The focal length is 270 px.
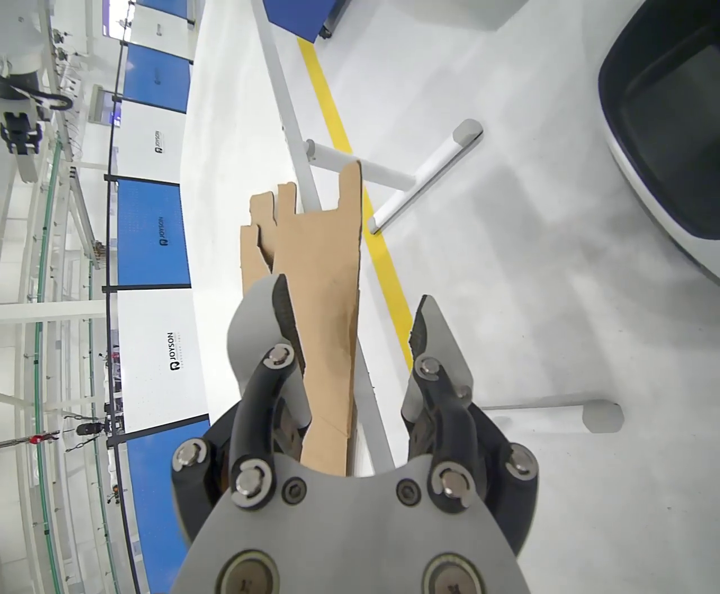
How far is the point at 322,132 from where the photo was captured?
4.379 ft

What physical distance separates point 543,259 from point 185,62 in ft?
19.666

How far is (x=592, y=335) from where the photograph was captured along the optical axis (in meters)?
0.564

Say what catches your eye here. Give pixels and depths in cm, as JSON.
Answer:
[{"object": "carton", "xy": [327, 269], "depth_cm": 14.3}]

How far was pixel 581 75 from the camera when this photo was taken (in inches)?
21.10

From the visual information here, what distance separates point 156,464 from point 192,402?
558mm

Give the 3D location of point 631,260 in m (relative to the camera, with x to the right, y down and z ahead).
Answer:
(0.564, -0.089, 0.502)

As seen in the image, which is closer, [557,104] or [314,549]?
[314,549]

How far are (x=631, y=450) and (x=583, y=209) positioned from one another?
524mm

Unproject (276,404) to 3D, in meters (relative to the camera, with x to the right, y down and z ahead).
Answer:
(-0.021, 0.029, 0.077)

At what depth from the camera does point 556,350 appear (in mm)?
621

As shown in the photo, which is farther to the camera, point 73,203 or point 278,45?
point 73,203

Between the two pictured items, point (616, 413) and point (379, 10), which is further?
point (379, 10)

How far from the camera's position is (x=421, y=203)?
0.899m

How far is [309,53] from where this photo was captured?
4.621 ft

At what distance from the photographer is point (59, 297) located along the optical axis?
4604 mm

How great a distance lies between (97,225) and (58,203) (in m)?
0.717

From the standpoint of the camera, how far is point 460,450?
6.5 centimetres
